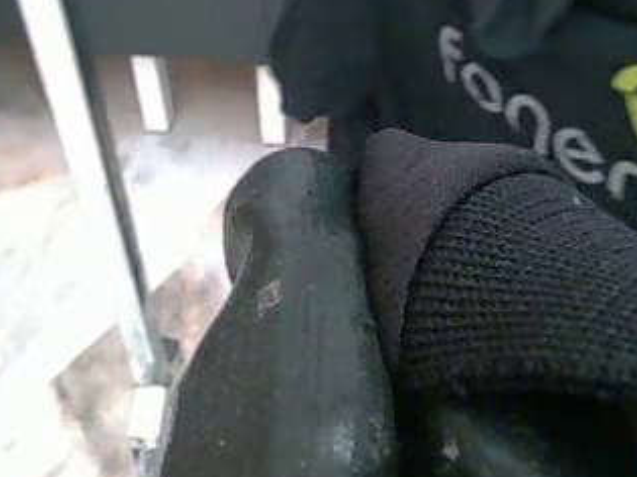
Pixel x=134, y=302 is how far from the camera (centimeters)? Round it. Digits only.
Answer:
50
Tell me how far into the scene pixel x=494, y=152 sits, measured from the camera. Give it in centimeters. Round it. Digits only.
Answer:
8
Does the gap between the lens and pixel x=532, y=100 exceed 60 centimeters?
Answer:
No.
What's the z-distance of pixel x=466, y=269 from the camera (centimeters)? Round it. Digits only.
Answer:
6
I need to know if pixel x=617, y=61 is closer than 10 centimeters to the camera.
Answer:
No.
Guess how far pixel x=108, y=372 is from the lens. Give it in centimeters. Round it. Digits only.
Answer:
101
